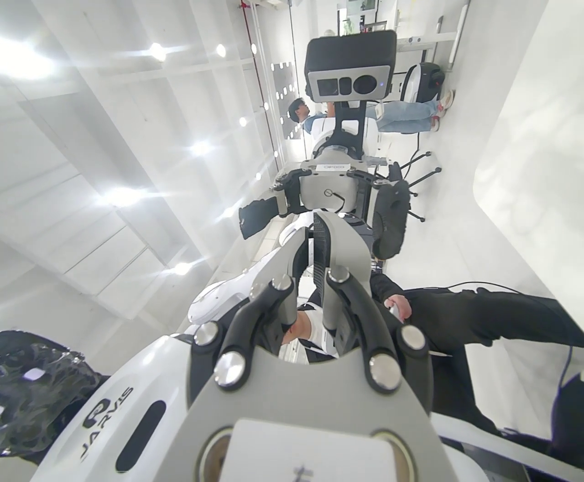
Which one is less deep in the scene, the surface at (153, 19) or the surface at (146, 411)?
The surface at (146, 411).
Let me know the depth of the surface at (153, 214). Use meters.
3.2 m.
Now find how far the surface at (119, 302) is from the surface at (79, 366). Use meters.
3.4 m.
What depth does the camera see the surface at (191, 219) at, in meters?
3.6 m.
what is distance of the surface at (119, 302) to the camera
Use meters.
2.9 m.
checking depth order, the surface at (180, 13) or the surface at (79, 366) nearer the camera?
The surface at (79, 366).
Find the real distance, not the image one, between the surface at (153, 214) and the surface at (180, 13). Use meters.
3.2 m.
